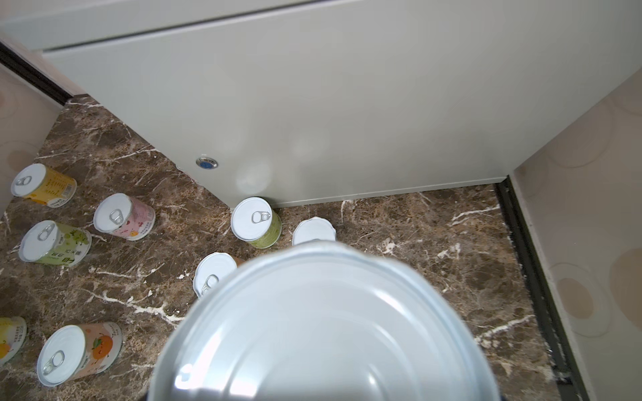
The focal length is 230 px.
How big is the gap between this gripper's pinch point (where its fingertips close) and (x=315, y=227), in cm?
27.9

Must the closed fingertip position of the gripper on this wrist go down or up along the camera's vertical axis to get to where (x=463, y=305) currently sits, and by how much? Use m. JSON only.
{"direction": "down", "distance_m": 0.112}

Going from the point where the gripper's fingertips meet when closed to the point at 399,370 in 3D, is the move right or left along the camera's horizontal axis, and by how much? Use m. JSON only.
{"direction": "right", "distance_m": 0.023}

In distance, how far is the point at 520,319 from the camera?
1.126ft

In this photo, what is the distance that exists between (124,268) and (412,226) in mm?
572

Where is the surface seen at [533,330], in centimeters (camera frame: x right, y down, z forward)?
(31.9, 18.6, 33.6)

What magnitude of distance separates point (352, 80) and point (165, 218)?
480 mm

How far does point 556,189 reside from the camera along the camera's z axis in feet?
1.26

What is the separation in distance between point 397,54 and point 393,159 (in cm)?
16.2

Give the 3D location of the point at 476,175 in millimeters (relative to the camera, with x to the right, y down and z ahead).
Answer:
(277, -37, 400)

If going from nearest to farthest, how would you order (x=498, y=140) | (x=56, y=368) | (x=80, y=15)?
(x=80, y=15), (x=498, y=140), (x=56, y=368)

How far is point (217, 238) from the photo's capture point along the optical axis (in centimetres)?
45.3

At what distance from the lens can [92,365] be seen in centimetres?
35.6

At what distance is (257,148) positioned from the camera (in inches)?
11.34

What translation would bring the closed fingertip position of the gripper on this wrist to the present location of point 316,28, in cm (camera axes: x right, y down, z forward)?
(-0.2, -16.8, 7.2)

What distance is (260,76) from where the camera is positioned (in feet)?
0.65

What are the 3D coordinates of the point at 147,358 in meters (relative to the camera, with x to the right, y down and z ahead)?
(-0.297, 0.258, 0.385)

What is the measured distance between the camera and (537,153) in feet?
1.37

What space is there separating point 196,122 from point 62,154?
65.5 centimetres

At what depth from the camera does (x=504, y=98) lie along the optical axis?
24.2cm

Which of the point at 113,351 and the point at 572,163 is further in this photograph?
the point at 113,351

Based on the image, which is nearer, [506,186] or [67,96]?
[506,186]

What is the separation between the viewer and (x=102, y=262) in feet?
1.52

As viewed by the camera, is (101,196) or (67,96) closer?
(101,196)

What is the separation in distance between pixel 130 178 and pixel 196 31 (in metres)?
0.53

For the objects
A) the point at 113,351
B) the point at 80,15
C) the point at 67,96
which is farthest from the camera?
the point at 67,96

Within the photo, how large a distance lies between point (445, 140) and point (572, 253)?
293 mm
